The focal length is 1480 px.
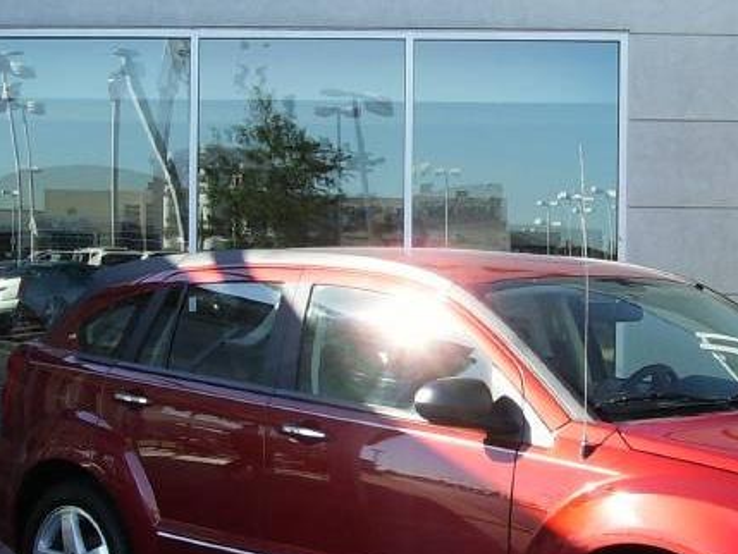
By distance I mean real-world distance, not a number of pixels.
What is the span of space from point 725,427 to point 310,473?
137 centimetres

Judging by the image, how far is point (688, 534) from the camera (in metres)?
4.05

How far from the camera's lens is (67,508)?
579cm

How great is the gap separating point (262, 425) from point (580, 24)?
587 cm

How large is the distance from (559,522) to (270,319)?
1.52 m

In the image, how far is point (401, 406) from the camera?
489cm

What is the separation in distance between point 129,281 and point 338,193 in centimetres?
438

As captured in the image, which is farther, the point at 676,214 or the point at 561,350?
the point at 676,214

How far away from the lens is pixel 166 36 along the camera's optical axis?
10347 mm

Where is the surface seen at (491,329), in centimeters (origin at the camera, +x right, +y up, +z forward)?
(40, -17, 480)

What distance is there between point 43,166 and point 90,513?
5.14 m

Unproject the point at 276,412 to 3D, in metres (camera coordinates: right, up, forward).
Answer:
(-0.32, -0.47, 5.15)

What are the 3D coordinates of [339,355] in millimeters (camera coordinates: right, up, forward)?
(-101, -272, 5144)

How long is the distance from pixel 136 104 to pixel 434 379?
5995 millimetres

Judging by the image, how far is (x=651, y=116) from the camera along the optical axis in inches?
404

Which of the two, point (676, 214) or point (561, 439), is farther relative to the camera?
point (676, 214)

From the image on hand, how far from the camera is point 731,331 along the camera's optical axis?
5.47 metres

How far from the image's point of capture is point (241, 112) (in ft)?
34.0

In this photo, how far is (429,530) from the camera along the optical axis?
4633 millimetres

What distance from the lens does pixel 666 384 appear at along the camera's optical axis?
4.91 meters
